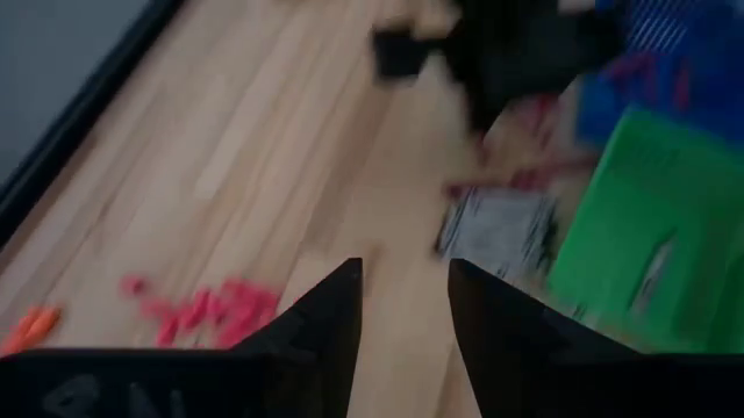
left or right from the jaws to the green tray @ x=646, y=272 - right
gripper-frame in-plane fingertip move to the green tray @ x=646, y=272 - 197 mm right / 85 mm down
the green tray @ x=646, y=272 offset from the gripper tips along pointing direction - 156 mm
